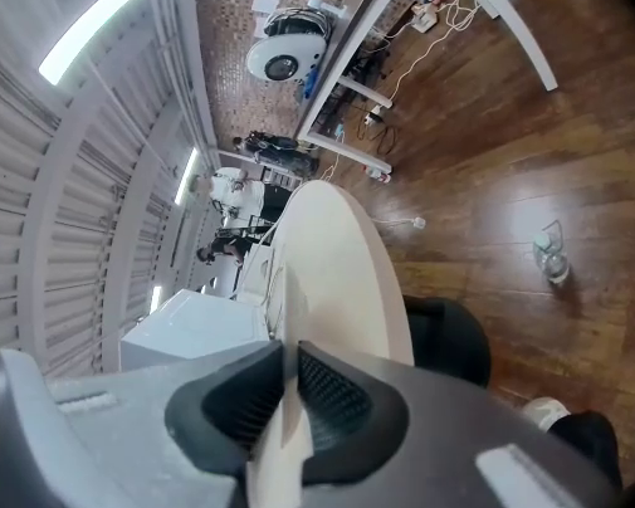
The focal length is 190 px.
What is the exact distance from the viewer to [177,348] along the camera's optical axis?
21.7cm

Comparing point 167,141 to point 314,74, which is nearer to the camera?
point 314,74

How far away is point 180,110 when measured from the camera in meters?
2.210

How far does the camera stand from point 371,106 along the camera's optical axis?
168.7 cm

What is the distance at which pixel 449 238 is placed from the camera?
80.1cm

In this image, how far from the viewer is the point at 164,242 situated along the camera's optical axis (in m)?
3.576

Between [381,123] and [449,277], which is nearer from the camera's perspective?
[449,277]

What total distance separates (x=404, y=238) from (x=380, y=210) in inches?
13.56

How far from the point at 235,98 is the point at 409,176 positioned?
3302 mm

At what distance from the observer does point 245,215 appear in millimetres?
1817

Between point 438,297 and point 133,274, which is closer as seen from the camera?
point 438,297

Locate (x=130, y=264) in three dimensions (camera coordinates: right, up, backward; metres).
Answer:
(-2.730, -0.172, -2.026)

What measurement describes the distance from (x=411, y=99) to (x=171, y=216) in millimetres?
4815

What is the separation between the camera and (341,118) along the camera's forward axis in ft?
7.995

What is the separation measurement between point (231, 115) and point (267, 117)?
0.726 metres

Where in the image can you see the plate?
(276,436)

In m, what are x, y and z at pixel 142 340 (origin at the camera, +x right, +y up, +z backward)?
(-0.247, -0.128, -0.194)

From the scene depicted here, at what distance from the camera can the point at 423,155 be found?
3.339ft
